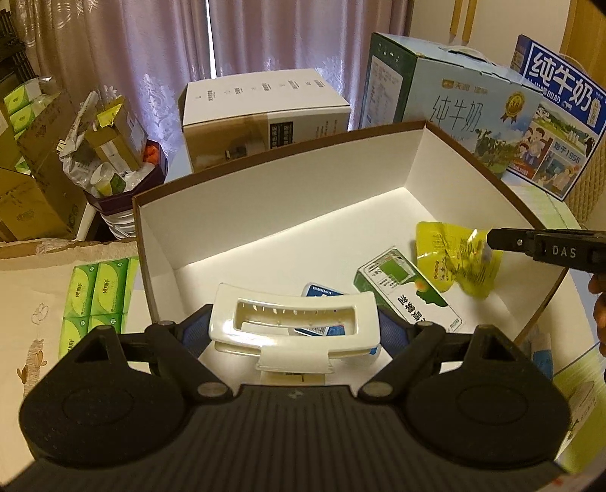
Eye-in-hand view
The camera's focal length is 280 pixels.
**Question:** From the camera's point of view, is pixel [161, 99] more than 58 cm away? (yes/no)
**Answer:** Yes.

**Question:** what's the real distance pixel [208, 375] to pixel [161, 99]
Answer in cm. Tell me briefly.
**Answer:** Straight-line distance, pixel [208, 375] to pixel [161, 99]: 142.1 cm.

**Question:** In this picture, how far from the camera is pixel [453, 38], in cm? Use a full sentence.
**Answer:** The camera is separated from pixel [453, 38] by 63.9 cm.

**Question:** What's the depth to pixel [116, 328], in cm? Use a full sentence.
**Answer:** Pixel [116, 328] appears at a camera distance of 42.8 cm.

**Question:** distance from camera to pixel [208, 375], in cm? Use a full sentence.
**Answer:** Pixel [208, 375] sits 6.6 cm from the camera.

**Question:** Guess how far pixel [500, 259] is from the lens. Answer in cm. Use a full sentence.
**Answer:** Pixel [500, 259] has a depth from the camera of 26.4 cm.

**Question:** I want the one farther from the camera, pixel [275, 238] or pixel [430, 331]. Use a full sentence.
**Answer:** Between pixel [275, 238] and pixel [430, 331], the object deeper in the scene is pixel [275, 238].

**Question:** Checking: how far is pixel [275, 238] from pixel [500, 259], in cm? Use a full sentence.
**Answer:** A string stretched from pixel [275, 238] to pixel [500, 259] would measure 27.2 cm.

